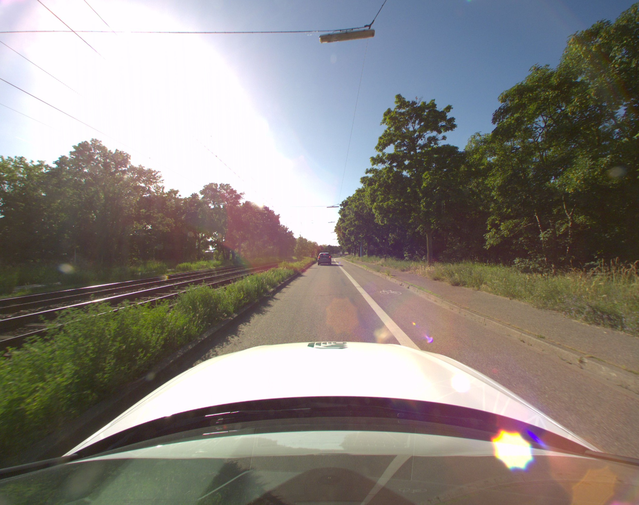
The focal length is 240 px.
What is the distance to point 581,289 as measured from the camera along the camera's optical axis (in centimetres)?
580

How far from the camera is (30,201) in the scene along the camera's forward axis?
79.9 feet

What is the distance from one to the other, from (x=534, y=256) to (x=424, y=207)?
640 cm

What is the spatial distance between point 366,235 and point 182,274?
24.8m

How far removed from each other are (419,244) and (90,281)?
28.4 m

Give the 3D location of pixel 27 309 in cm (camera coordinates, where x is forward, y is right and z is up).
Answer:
(560, -693, -136)

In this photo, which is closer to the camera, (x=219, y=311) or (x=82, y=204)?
(x=219, y=311)

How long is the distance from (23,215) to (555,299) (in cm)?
3724

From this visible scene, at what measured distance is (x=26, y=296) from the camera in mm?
7662

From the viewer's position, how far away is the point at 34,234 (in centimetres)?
2193

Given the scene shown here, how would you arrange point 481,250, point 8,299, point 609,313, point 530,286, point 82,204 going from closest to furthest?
1. point 609,313
2. point 530,286
3. point 8,299
4. point 481,250
5. point 82,204

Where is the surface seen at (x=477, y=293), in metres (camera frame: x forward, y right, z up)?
(8.10, 5.19, -1.41)

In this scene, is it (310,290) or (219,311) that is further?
(310,290)

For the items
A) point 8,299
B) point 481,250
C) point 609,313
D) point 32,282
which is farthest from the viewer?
point 481,250

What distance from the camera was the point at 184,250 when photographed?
136 ft

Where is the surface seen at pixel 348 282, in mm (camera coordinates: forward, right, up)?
(11913, 1236, -1533)

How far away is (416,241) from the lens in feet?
97.1

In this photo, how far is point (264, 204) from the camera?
7050 cm

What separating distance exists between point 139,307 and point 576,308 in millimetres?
8099

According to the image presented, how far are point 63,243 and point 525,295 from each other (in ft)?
121

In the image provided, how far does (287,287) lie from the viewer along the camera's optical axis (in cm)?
1049

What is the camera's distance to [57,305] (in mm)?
5836

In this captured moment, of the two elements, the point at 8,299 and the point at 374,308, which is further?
the point at 8,299
